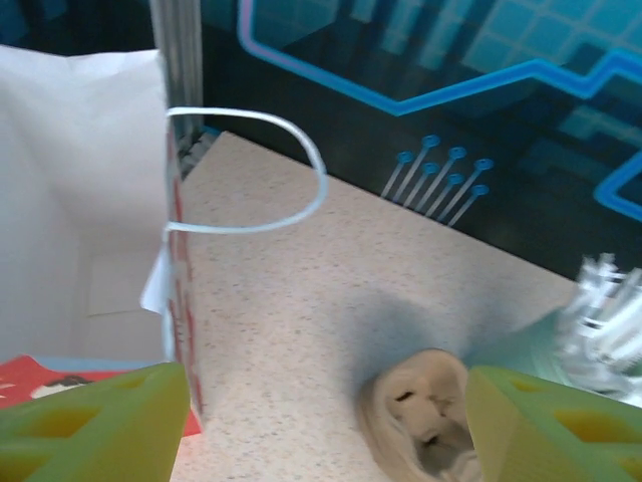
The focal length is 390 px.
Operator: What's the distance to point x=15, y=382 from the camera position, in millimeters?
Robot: about 166 mm
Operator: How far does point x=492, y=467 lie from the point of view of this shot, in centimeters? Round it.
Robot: about 8 cm
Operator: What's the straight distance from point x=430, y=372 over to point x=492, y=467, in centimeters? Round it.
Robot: about 31 cm
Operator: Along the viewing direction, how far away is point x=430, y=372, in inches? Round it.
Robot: about 15 in
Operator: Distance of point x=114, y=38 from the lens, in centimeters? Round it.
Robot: about 41 cm
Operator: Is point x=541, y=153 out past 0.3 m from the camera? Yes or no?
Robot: yes
